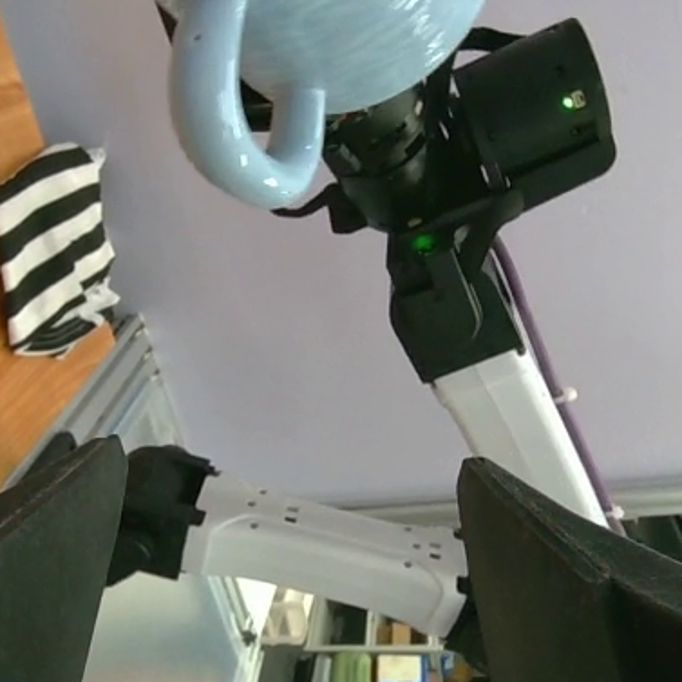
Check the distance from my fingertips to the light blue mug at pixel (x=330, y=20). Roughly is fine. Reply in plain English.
The separation between the fingertips and the light blue mug at pixel (x=330, y=20) measures 0.10 m.

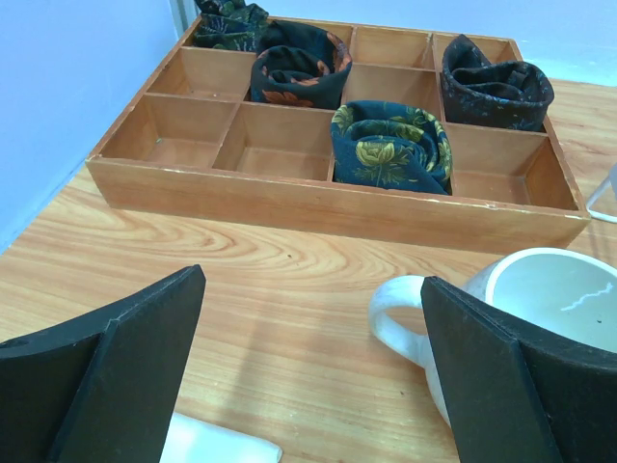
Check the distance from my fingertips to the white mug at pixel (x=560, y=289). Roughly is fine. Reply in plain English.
The separation between the fingertips and the white mug at pixel (x=560, y=289) measures 0.13 m.

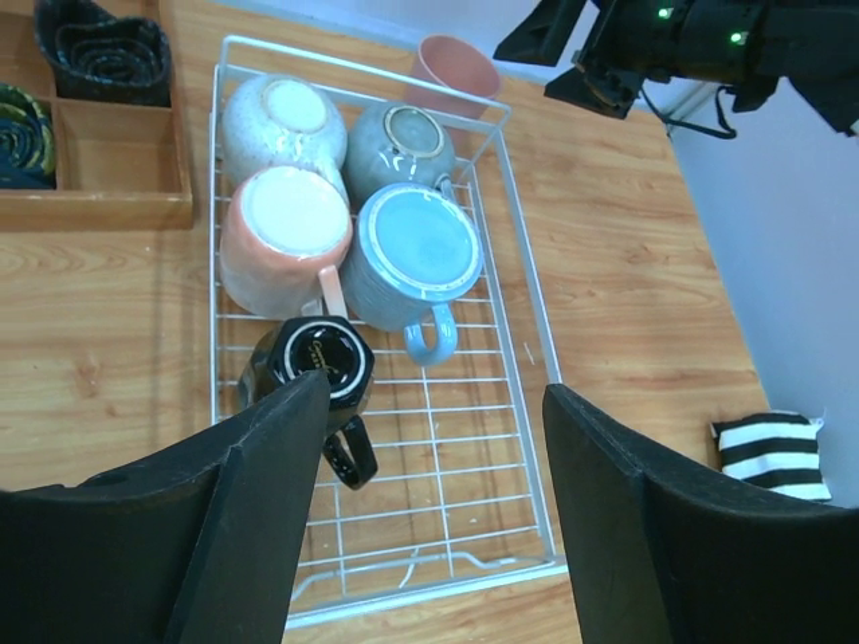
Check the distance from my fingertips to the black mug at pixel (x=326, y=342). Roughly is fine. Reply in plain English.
The separation between the fingertips and the black mug at pixel (x=326, y=342) measures 0.17 m.

